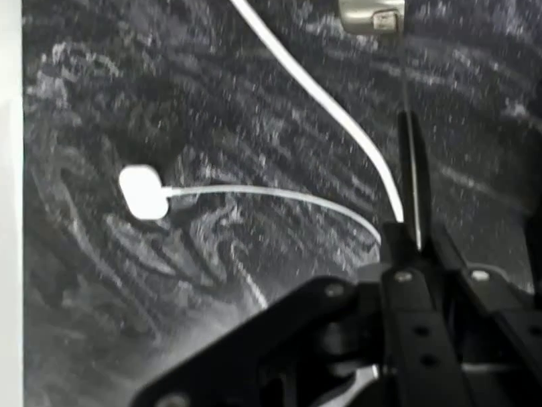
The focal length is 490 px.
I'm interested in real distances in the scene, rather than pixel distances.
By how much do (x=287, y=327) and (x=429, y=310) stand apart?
0.102 feet

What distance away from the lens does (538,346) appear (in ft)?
0.29

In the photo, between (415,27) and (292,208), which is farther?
(292,208)

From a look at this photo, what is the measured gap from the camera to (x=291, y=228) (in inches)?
20.21

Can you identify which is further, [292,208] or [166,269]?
[166,269]

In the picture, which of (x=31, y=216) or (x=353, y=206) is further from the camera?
(x=31, y=216)

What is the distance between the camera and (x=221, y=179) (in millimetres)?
511

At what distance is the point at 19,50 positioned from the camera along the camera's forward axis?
514mm

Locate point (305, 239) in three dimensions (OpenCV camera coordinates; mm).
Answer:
(37, 38, 515)

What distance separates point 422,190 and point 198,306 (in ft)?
1.63

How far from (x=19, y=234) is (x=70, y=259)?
0.07 m

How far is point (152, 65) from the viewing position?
470 mm

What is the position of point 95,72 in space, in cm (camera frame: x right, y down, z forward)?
(-16.8, -12.6, 49.5)

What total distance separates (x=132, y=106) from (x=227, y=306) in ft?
0.85

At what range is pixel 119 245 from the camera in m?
0.61

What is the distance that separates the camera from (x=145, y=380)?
743 millimetres

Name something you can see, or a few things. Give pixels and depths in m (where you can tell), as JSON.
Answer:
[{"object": "white plug", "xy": [143, 193], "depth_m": 0.546}, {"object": "thick white cord", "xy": [318, 94]}]

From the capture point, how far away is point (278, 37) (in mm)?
415
